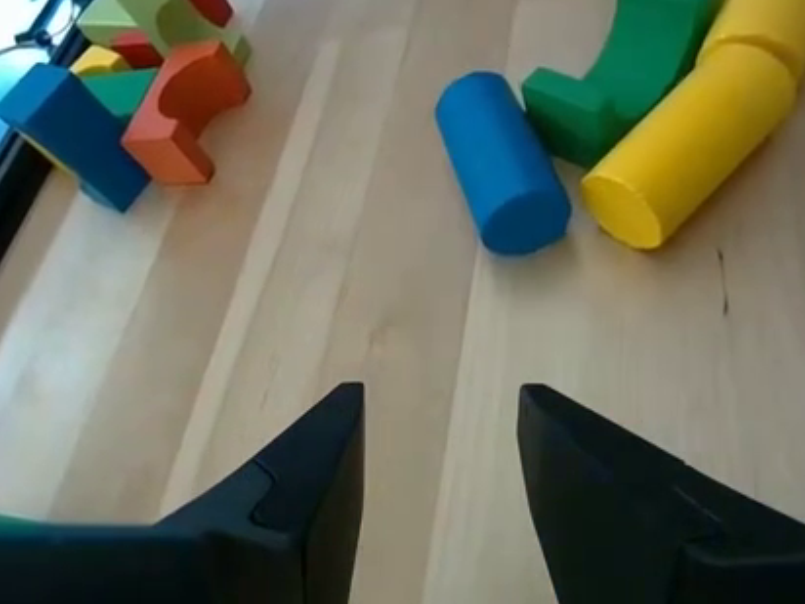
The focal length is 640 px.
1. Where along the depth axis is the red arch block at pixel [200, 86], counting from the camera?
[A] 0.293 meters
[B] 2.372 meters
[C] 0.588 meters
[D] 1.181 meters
A
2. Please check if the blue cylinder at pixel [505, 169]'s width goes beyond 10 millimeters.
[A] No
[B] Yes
B
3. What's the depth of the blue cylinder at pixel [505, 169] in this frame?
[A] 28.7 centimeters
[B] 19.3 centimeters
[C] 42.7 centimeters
B
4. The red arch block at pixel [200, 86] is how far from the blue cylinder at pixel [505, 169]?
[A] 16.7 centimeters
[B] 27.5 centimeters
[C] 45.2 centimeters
A
